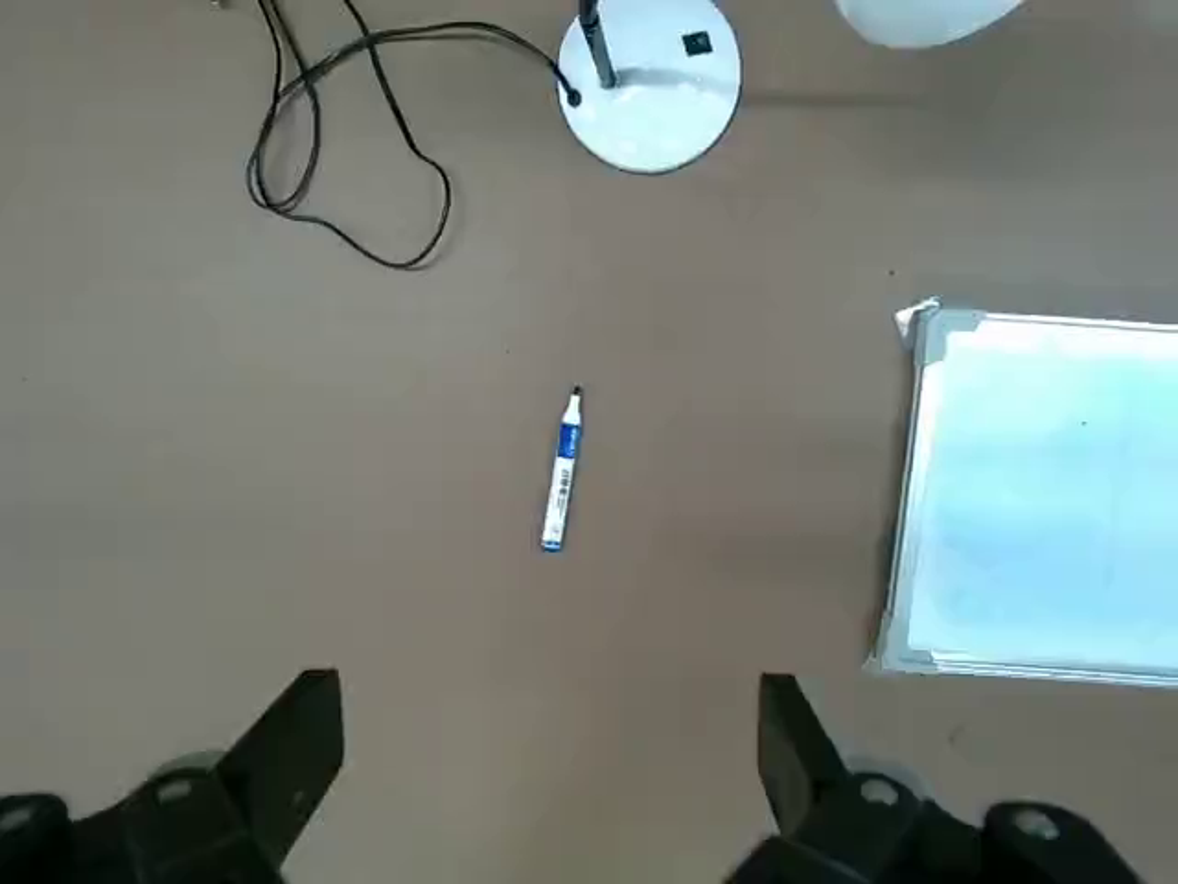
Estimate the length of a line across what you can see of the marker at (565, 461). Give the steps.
True size ≈ 13.7 cm
Opposite edges: (550, 552), (578, 387)
Size in pixels = √((578 - 550)² + (552 - 387)²) = 167 px
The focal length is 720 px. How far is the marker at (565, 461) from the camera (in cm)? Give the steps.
Depth = focal length · true size / size in pixels = 720 · 13.7 / 167 = 59.1 cm
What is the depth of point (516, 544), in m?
0.598
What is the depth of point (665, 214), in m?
0.563
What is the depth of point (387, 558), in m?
0.604
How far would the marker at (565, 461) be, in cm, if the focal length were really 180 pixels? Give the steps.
Depth = focal length · true size / size in pixels = 180 · 13.7 / 167 = 14.8 cm
